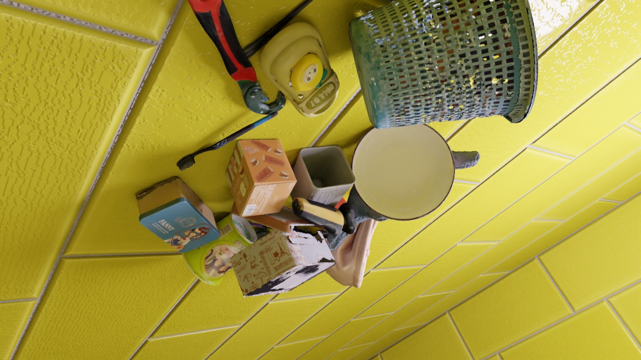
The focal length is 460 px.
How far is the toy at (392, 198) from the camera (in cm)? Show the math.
Endpoints: (339, 208), (480, 155)
True span: about 30.8 cm
Span in pixels = sqrt((480 - 339)^2 + (208 - 155)^2) = 151 px
Distance = focal length * true span / span in pixels = 460 * 30.8 / 151 = 93.8 cm
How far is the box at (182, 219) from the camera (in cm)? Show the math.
Endpoints: (148, 187), (202, 245)
True span: about 14.1 cm
Span in pixels = sqrt((202 - 148)^2 + (245 - 187)^2) = 79 px
Distance = focal length * true span / span in pixels = 460 * 14.1 / 79 = 82.1 cm
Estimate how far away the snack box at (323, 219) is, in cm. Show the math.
Endpoints: (301, 201), (344, 224)
True span: about 11.1 cm
Span in pixels = sqrt((344 - 301)^2 + (224 - 201)^2) = 49 px
Distance = focal length * true span / span in pixels = 460 * 11.1 / 49 = 104.2 cm
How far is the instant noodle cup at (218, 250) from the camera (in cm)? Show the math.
Endpoints: (194, 275), (250, 224)
True span: about 15.3 cm
Span in pixels = sqrt((250 - 194)^2 + (275 - 224)^2) = 76 px
Distance = focal length * true span / span in pixels = 460 * 15.3 / 76 = 92.6 cm
